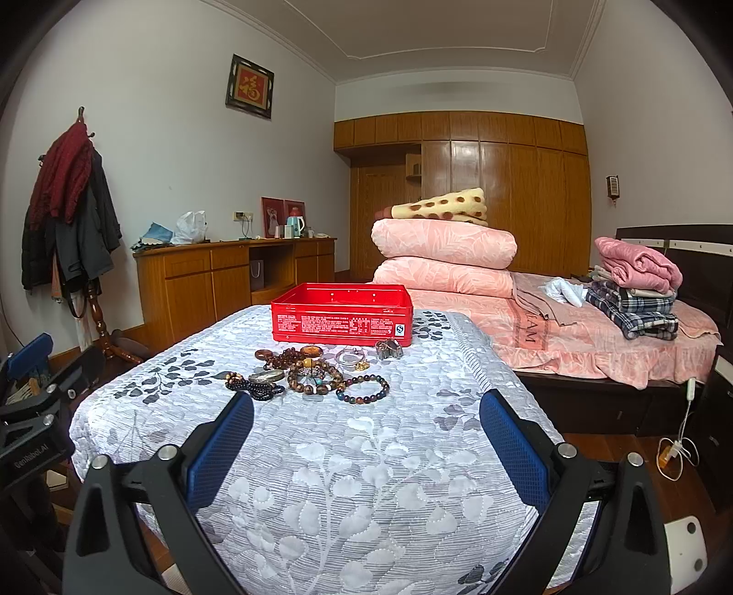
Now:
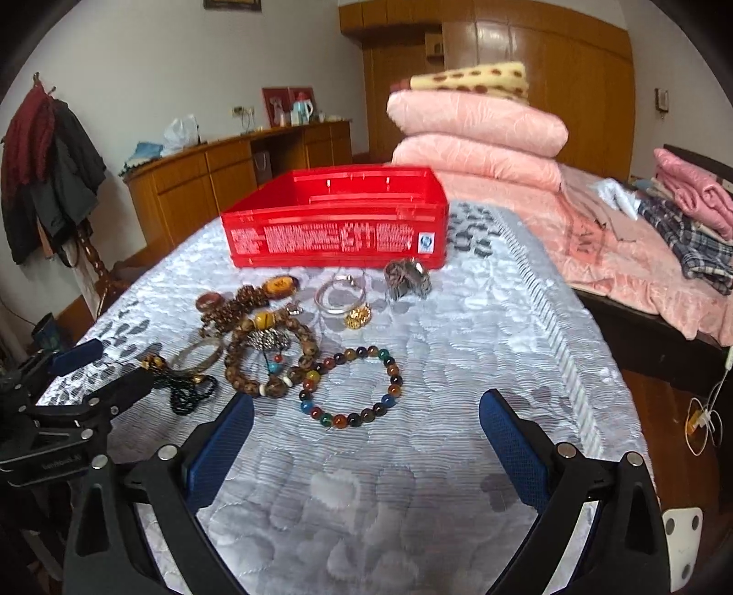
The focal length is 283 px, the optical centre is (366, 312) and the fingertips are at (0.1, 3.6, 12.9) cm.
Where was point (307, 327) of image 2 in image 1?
[335, 367]
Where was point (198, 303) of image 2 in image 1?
[257, 354]
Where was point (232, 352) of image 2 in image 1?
[292, 375]
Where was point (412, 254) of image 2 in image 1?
[391, 336]
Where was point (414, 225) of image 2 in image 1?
[393, 319]
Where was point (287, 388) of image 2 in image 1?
[328, 390]
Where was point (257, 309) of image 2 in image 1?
[302, 359]
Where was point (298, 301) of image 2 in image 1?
[324, 359]
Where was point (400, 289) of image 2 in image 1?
[385, 354]
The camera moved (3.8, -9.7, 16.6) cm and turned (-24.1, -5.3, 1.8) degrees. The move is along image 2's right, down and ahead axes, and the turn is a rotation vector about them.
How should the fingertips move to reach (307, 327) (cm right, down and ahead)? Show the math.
Same point in image 1: (335, 367)
Lens distortion: small
With the camera's turn undone = (335, 367) rotated by (24.1, 5.3, -1.8) degrees = (361, 247)
Disparity in y = 247 - 327 = -80 px
Pixels from centre = 247 - 312 = -65 px
Depth = (focal length · move down - pixels from centre · move ahead) / disparity = (283 · (-9.7) - (-65) · 16.6) / (-80) = (-2745.1 - (-1079)) / (-80) = -1666.1 / (-80) = 20.8 cm
Right of the camera = (x - centre x) · depth / focal length = (307 - 366) · 20.8 / 283 = -4.3 cm
Down from the camera = (y - centre y) · depth / focal length = (327 - 312) · 20.8 / 283 = 1.1 cm
From the fingertips = (right, down, depth) - fingertips = (-4.3, 1.1, 20.8) - (0.1, 3.6, 12.9) = (-4.4, -2.5, 7.9) cm
Would the fingertips close on that exact spot? no
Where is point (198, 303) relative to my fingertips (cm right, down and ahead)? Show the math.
Same point in image 1: (257, 354)
Lens distortion: too large to triangulate
Depth ≈ 24.7 cm
Right of the camera ≈ -16.8 cm
Down from the camera ≈ -0.8 cm
From the fingertips = (right, down, depth) - fingertips = (-16.8, -0.8, 24.7) - (0.1, 3.6, 12.9) = (-16.9, -4.4, 11.8) cm
Would the fingertips close on that exact spot? no
